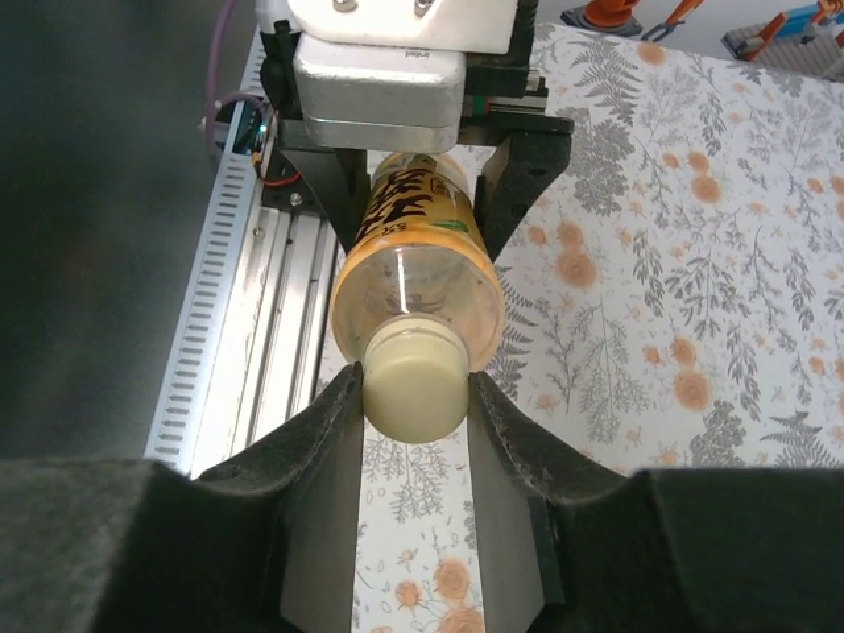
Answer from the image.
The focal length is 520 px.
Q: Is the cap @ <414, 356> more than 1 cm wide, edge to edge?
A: Yes
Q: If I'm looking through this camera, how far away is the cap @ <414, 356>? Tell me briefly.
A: About 13.6 cm.
